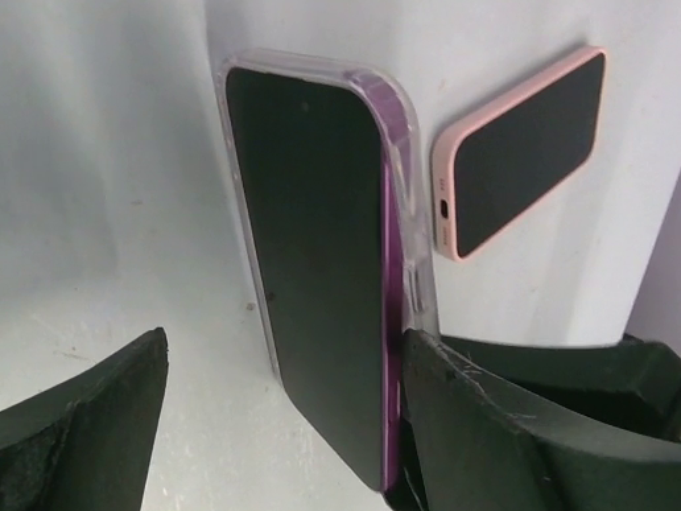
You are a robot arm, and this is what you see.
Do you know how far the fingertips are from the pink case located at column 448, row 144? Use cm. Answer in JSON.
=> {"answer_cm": 14.5}
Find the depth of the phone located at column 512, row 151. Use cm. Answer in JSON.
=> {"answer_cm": 27.1}
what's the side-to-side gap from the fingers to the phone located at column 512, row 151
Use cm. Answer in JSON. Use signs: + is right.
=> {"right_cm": 12.0}
